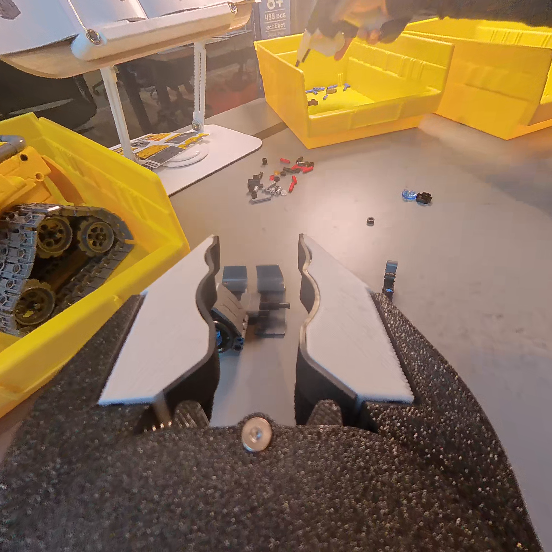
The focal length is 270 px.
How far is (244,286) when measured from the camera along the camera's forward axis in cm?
22.4

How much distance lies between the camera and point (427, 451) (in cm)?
5.6

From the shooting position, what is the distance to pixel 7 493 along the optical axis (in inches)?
1.84

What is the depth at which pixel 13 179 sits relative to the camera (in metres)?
0.181

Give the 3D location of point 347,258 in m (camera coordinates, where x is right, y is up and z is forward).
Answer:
(0.067, 0.017, 0.255)

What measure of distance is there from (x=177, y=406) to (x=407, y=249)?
251 mm

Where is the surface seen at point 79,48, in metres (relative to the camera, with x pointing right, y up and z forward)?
(-0.178, 0.206, 0.224)

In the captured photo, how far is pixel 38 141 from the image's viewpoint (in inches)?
12.00

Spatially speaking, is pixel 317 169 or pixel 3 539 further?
pixel 317 169

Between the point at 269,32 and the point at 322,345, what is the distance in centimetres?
65.8

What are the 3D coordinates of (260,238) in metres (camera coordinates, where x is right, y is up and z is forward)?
(-0.017, 0.041, 0.283)

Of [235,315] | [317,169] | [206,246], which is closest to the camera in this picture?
[206,246]

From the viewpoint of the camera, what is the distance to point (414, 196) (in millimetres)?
305

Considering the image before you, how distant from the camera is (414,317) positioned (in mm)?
212

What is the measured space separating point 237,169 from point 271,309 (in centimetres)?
25.5

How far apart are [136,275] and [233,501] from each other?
0.576ft

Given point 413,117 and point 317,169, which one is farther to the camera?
point 413,117

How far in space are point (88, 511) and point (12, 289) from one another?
21.5 cm

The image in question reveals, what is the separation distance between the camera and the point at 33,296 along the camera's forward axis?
20.5cm

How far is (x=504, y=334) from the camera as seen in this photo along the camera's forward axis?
0.199 metres

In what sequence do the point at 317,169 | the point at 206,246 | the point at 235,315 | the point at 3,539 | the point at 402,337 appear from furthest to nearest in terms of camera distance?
the point at 317,169, the point at 235,315, the point at 206,246, the point at 402,337, the point at 3,539

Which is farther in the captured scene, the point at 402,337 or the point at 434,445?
the point at 402,337

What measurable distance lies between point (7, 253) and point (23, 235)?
0.062 feet
